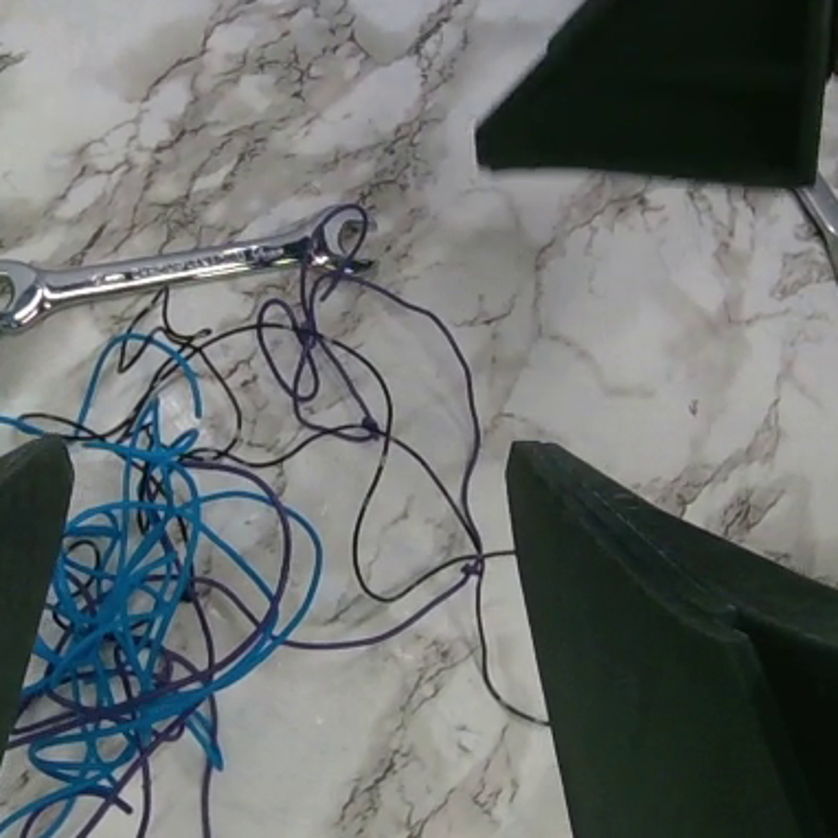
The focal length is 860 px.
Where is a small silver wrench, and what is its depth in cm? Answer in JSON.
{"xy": [327, 238], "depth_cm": 32.9}
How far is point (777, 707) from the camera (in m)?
0.064
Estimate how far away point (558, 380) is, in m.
0.344
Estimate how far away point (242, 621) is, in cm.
27.6
